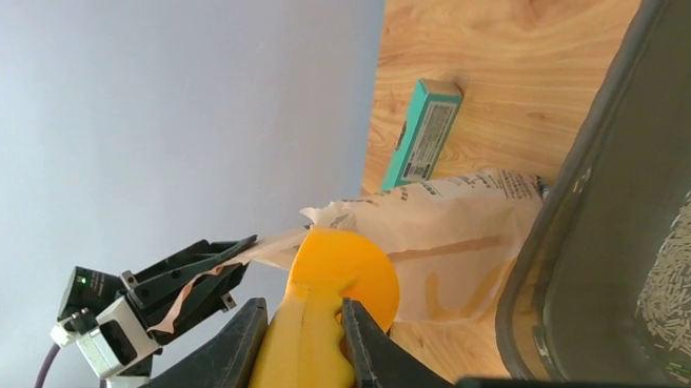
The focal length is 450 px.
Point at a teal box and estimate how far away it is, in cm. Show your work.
Location: (435, 104)
Opposite edges: (401, 130), (443, 145)
Apparent size = √((443 - 401)² + (145 - 130)²) = 45 px
True size ≈ 5.8 cm
Distance from the camera = focal length × true size / apparent size = 450 × 5.8 / 45 = 58.0 cm
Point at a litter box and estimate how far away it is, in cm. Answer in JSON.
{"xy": [673, 97], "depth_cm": 25.6}
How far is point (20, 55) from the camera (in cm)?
78.3
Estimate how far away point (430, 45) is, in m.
0.640
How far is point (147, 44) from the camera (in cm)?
80.9
